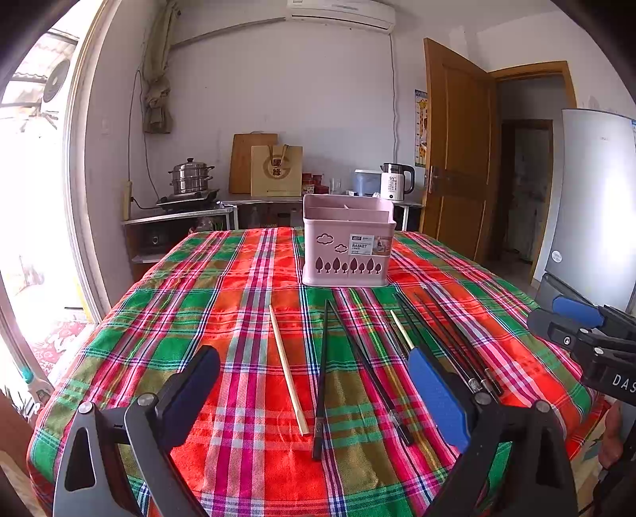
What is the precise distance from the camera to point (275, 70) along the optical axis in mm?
1264

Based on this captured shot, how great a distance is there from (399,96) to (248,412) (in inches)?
82.86

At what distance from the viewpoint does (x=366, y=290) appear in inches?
15.23

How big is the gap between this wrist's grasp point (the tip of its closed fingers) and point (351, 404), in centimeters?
10.5

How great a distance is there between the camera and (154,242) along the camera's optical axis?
4.282ft

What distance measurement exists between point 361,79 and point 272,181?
1083mm

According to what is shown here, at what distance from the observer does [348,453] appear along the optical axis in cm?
14.9

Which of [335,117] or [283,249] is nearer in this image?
[283,249]

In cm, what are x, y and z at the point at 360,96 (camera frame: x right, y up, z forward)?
(33.7, 134.6, 141.8)

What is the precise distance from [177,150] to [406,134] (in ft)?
5.686

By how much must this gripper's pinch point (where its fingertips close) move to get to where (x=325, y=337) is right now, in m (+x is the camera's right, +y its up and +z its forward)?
(0.012, -0.033, 0.147)

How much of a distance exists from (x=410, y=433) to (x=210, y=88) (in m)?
2.022

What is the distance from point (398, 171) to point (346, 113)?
2.160ft

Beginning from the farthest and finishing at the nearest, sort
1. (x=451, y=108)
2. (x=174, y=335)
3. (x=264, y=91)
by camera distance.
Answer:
1. (x=264, y=91)
2. (x=451, y=108)
3. (x=174, y=335)

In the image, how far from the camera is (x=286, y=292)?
37.1 cm

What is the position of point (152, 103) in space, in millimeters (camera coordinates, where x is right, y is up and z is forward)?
(-1119, 1198, 1065)

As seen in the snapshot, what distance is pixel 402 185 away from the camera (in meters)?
1.302

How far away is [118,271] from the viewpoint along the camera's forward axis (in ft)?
3.609

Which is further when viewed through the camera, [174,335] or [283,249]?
[283,249]

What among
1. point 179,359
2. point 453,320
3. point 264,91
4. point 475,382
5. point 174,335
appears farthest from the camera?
point 264,91

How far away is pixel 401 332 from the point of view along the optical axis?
29.0 cm

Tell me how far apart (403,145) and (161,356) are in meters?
1.982

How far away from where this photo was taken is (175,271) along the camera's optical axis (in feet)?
1.392

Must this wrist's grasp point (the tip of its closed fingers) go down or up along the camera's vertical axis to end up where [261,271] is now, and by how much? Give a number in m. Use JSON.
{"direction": "up", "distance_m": 0.047}

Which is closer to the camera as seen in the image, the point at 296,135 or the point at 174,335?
the point at 174,335

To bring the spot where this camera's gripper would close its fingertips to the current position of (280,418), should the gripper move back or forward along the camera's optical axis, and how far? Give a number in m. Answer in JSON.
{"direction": "forward", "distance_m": 0.049}

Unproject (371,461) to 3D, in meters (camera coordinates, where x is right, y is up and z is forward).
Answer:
(0.042, -0.137, 0.142)
